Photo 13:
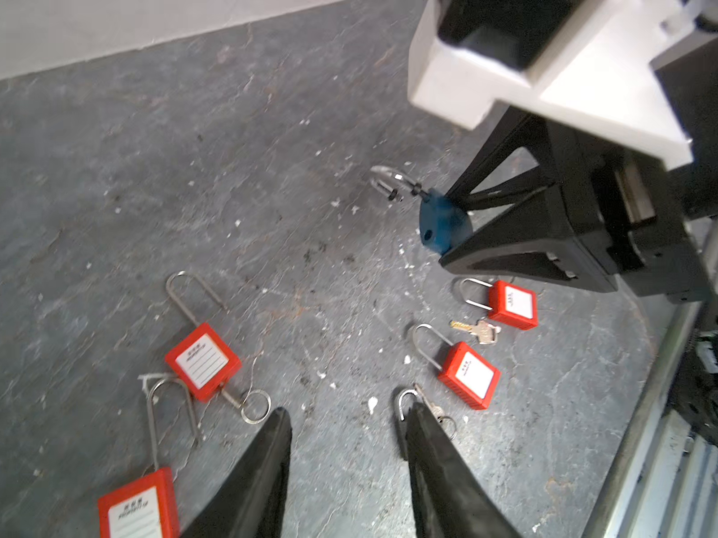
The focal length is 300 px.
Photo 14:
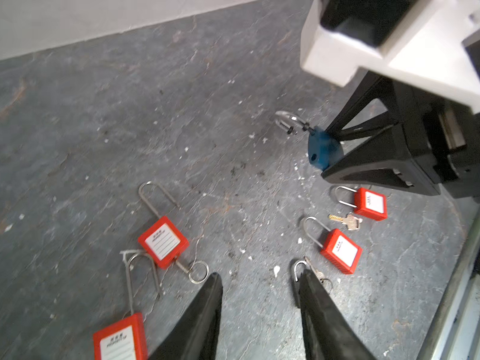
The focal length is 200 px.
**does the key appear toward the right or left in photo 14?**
Right

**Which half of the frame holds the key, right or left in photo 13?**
Right

